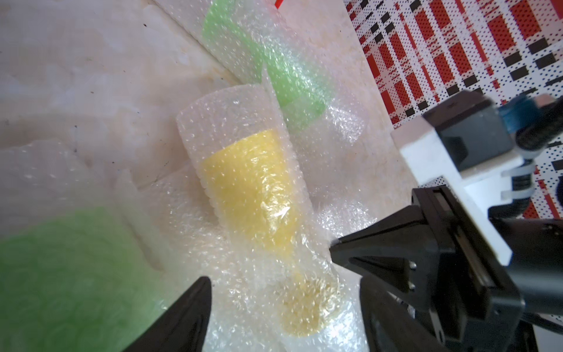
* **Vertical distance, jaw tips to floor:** 13.4 centimeters
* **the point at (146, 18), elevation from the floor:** 0.0 centimeters
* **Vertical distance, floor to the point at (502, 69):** 21.1 centimeters
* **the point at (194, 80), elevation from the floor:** 0.0 centimeters
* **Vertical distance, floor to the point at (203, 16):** 4.4 centimeters
